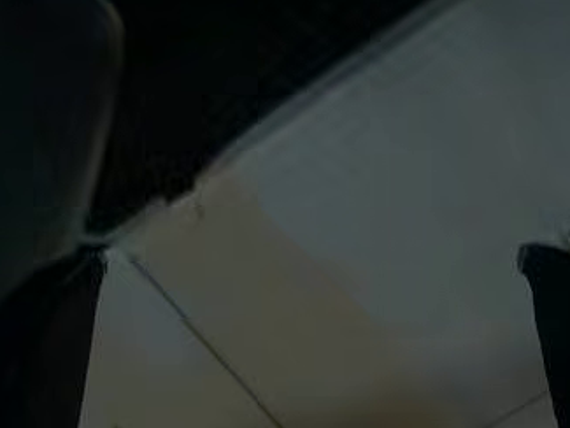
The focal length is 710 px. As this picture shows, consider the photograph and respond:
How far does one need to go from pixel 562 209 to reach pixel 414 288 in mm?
162

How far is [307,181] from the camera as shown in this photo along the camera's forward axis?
632 mm

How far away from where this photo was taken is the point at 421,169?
2.130ft

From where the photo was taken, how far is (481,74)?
2.039 ft

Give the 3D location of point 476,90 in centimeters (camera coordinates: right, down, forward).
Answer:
(16.8, -10.9, 62.6)

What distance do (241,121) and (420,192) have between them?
0.18 meters

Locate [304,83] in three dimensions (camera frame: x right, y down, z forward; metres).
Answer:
(0.016, -0.111, 0.599)

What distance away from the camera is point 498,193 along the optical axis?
678 mm

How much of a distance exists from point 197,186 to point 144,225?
0.06m

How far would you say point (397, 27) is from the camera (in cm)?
59.1

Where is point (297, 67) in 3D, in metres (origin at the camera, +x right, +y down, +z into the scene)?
(0.010, -0.124, 0.594)

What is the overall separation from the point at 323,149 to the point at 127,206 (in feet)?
0.58

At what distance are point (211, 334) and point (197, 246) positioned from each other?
0.10m

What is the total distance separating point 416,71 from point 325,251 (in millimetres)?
185

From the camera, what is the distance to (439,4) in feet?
1.94

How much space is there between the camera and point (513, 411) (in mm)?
813

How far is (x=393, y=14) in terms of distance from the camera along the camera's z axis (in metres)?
0.59

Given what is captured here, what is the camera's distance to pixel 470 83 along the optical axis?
0.62 m
